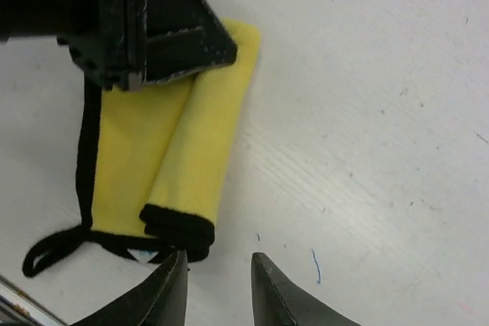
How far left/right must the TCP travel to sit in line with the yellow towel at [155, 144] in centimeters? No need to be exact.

Left 4 cm

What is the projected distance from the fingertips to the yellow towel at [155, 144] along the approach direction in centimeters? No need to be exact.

11 cm

